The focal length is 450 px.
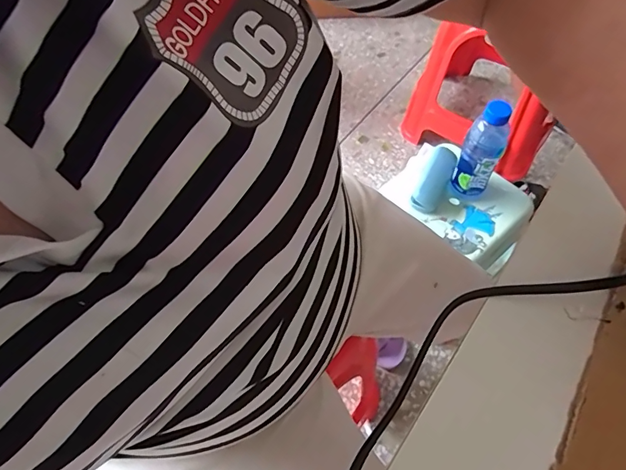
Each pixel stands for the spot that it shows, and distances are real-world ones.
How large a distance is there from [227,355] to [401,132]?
124.7cm

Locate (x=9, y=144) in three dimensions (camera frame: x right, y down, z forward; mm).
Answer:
(-102, -30, 152)

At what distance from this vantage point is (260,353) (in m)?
0.262

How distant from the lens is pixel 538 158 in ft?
4.402

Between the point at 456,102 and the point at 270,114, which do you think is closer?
the point at 270,114

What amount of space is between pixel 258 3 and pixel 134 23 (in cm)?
4.5

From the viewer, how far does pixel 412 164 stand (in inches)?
36.87

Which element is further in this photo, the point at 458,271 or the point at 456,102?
the point at 456,102

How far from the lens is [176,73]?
0.152 metres

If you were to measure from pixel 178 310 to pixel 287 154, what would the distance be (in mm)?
79

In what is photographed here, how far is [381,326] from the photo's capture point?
557mm

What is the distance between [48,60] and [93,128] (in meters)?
0.024

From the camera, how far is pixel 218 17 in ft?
0.528

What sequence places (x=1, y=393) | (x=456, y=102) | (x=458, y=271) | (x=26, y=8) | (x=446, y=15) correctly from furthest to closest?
(x=456, y=102) > (x=458, y=271) > (x=446, y=15) > (x=1, y=393) > (x=26, y=8)

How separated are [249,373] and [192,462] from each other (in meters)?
0.150

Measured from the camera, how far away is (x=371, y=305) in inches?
22.05

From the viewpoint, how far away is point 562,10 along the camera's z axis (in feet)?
0.645

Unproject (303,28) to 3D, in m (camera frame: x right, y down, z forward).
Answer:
(-0.004, -0.081, 0.177)

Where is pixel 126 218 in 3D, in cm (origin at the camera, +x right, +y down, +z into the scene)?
(-7.3, -0.7, 17.5)

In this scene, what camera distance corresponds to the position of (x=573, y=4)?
19.3 cm

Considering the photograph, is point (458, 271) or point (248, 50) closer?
point (248, 50)

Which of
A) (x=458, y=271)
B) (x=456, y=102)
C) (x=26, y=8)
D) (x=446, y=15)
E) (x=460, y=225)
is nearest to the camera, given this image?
(x=26, y=8)

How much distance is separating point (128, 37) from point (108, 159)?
43mm
